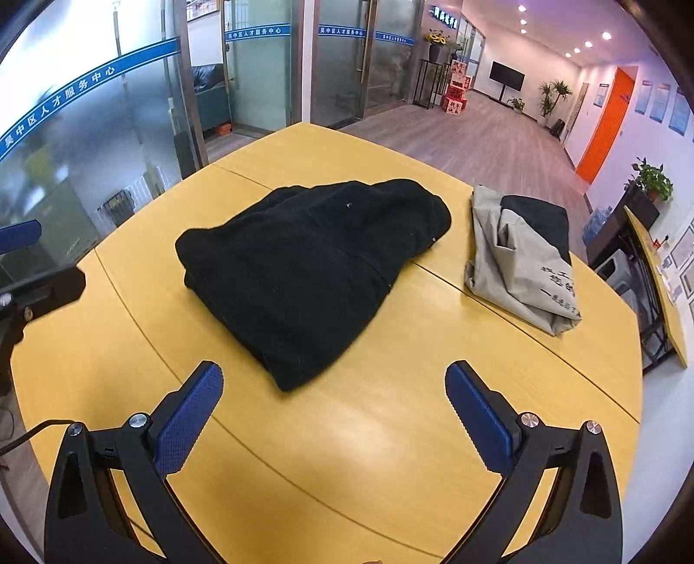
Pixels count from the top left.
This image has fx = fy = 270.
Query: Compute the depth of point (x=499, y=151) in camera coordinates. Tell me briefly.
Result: In this image, the depth of point (x=499, y=151) is roughly 276cm.
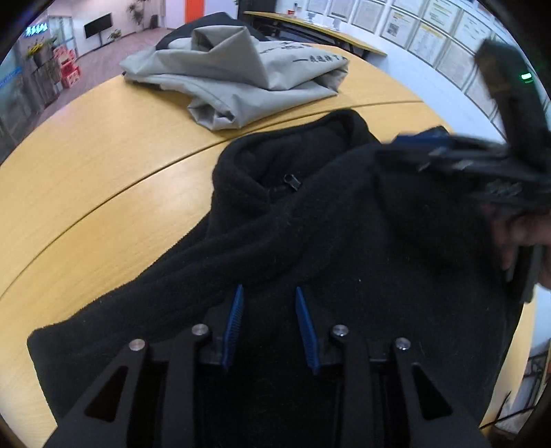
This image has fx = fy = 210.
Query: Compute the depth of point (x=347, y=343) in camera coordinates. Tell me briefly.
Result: In this image, the depth of point (x=347, y=343) is roughly 7cm.
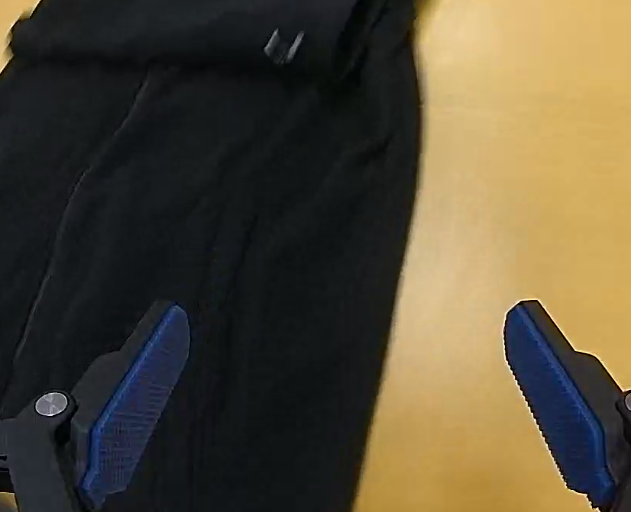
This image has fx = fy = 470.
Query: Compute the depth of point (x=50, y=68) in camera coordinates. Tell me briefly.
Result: In this image, the depth of point (x=50, y=68) is roughly 46cm.
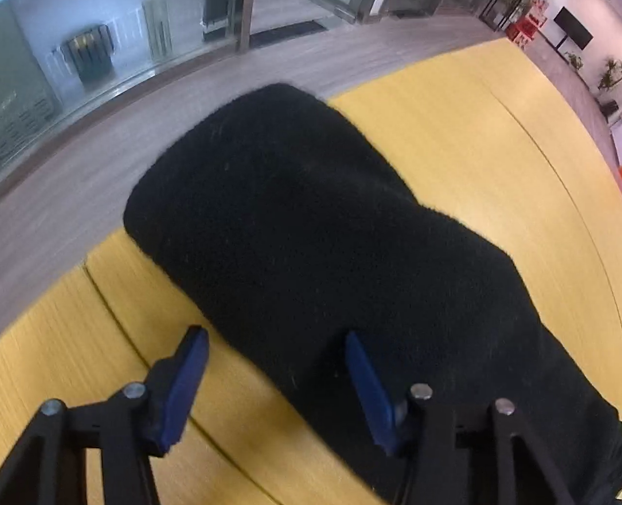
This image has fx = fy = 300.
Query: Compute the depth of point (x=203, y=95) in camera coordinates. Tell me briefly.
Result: In this image, the depth of point (x=203, y=95) is roughly 103cm.
